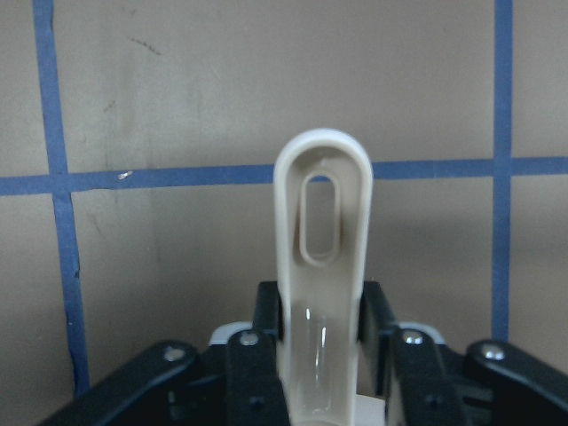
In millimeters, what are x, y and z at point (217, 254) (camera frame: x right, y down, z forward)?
(-37, 22, 218)

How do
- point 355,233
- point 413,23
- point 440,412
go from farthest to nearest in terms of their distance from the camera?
point 413,23, point 355,233, point 440,412

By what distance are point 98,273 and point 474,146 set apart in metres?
0.210

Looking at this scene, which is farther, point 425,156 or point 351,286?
point 425,156

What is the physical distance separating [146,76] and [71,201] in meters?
0.077

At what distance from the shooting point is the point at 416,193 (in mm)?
217

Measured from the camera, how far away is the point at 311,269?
0.151 meters

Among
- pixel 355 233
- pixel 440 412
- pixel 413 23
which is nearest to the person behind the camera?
pixel 440 412

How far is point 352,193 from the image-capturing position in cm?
13.9

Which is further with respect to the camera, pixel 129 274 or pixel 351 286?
pixel 129 274

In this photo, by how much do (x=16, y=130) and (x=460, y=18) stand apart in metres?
0.240

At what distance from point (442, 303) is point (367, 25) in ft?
0.499

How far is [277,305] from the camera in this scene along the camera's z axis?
13.3cm

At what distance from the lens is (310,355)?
161 mm

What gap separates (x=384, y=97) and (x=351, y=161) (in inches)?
3.78

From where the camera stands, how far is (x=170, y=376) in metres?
0.094

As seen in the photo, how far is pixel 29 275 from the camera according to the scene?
0.218m

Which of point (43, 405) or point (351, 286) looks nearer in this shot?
point (351, 286)

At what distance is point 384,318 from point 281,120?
0.413 ft

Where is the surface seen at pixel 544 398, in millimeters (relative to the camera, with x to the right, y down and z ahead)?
(57, 41, 90)

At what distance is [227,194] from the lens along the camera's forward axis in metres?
0.217

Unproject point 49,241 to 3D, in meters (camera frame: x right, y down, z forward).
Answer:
(-0.127, 0.016, 0.217)

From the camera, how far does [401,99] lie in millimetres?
215
